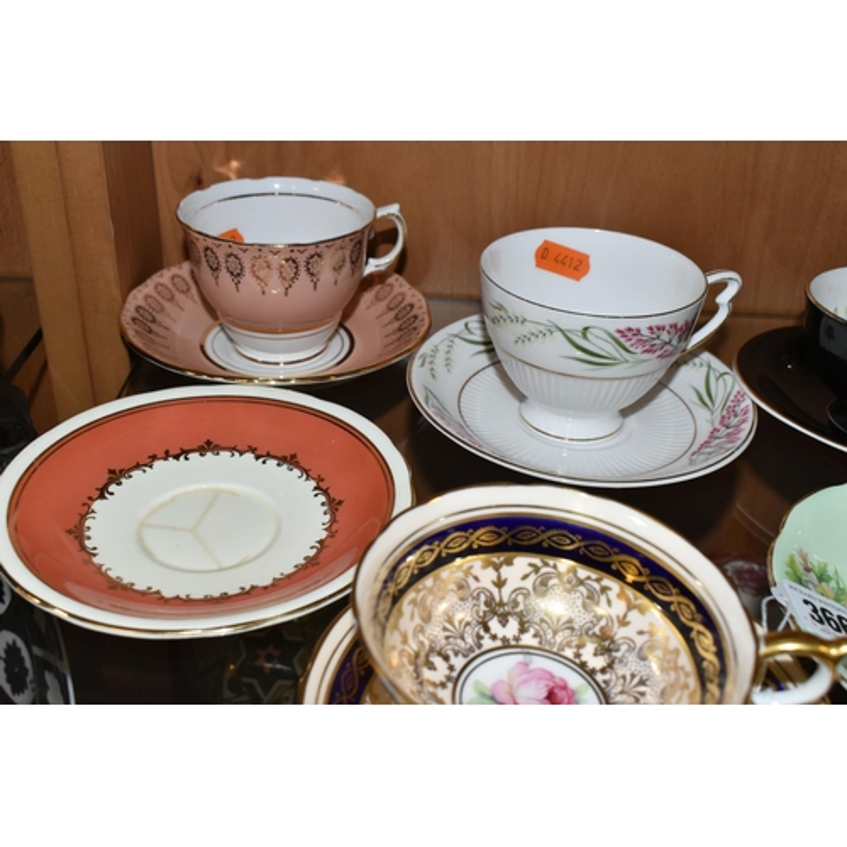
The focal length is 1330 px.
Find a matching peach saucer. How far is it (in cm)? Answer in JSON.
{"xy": [215, 358], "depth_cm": 59.1}
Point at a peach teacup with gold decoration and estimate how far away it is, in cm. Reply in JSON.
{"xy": [282, 260], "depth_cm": 55.7}
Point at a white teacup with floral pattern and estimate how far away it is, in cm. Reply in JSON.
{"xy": [592, 322], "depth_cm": 50.5}
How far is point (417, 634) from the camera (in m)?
0.451
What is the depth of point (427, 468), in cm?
54.8
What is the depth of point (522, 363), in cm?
53.6
